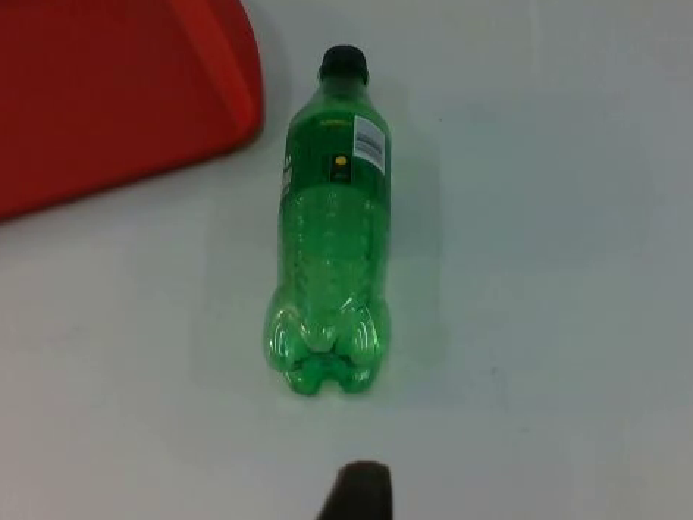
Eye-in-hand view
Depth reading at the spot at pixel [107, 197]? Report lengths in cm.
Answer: 55.8
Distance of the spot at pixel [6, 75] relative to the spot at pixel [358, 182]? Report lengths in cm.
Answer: 29.9
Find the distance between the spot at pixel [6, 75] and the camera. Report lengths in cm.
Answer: 63.3
